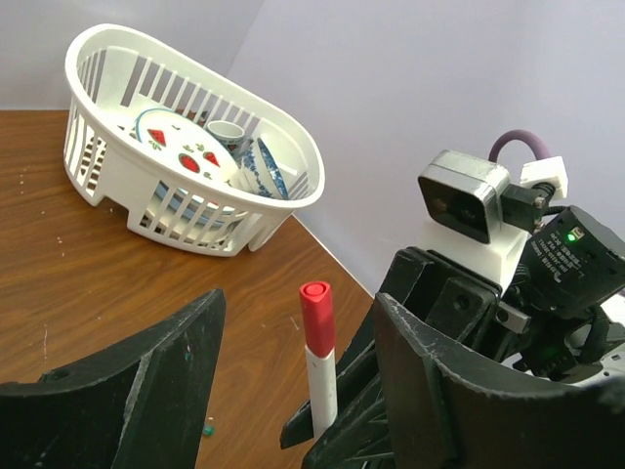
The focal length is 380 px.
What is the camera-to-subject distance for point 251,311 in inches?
23.06

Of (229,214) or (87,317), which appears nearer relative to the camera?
(87,317)

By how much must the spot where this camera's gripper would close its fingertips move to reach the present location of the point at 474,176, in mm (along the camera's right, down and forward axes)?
(86, -55, 42)

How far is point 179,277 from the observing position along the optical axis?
21.55 inches

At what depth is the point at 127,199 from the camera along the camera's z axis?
50.2 cm

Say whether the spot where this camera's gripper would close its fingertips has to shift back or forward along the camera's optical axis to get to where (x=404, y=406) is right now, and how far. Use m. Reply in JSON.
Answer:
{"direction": "back", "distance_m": 0.052}

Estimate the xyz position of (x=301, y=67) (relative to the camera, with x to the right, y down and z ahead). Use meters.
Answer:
(-0.037, -0.359, 0.802)

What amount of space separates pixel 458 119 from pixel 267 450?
613mm

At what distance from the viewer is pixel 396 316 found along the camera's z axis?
0.11 m

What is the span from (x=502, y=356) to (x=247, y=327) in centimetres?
41.4

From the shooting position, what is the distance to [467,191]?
187 millimetres

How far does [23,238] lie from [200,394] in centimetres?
46.3

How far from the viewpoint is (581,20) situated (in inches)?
22.43

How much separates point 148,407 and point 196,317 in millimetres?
34

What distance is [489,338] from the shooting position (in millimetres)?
204

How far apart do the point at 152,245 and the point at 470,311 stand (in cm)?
48.8

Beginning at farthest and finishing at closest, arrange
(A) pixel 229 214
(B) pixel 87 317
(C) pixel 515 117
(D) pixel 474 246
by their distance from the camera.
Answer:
1. (C) pixel 515 117
2. (A) pixel 229 214
3. (B) pixel 87 317
4. (D) pixel 474 246

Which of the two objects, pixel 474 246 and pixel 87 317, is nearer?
pixel 474 246

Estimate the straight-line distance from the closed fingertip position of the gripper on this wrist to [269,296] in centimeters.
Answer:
49.0

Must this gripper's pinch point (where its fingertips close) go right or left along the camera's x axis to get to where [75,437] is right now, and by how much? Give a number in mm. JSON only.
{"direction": "left", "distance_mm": 28}

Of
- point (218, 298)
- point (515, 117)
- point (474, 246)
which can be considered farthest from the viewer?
point (515, 117)

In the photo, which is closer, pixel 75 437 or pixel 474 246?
pixel 75 437

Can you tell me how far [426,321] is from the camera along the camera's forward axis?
19.8 cm

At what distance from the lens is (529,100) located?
62.8 centimetres

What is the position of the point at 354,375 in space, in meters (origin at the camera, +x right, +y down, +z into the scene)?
(0.019, 0.074, 0.204)

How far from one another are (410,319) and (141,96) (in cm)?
72.6

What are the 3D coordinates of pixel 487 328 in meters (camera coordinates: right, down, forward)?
(0.089, 0.048, 0.198)
